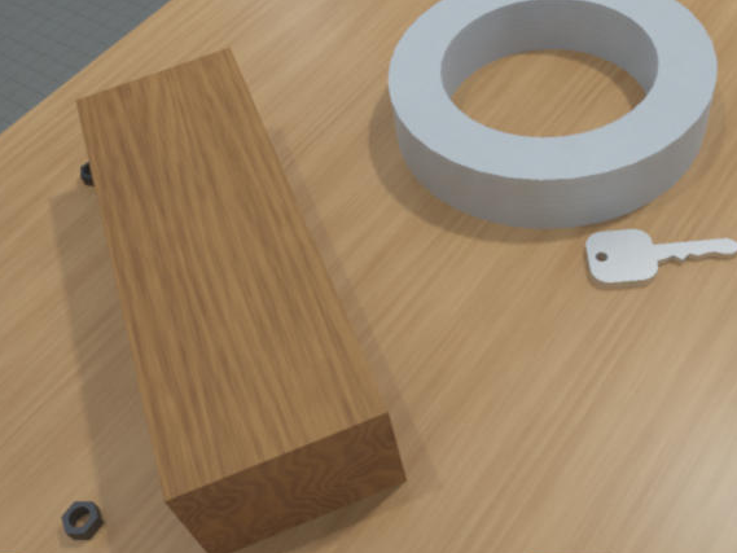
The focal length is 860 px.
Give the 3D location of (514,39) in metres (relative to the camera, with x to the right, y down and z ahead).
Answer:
(0.058, -0.094, 0.343)

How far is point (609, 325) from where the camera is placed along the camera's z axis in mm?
265

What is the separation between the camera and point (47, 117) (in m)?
0.368

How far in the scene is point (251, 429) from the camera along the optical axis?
8.45 inches

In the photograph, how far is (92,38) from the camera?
1.735 metres

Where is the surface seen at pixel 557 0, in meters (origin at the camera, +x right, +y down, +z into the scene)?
(0.072, -0.105, 0.329)

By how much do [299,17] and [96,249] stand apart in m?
0.143

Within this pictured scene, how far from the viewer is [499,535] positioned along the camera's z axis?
0.755ft

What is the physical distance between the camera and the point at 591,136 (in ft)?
0.922

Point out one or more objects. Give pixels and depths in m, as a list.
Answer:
- nut [75,514]: 0.250 m
- block [229,312]: 0.238 m
- key [643,257]: 0.274 m

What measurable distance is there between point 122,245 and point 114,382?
4.8 centimetres

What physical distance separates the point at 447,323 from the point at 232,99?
0.105 metres

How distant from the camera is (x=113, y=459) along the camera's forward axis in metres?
0.262

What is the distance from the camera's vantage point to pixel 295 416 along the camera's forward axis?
215 mm

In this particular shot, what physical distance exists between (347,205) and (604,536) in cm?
14.5
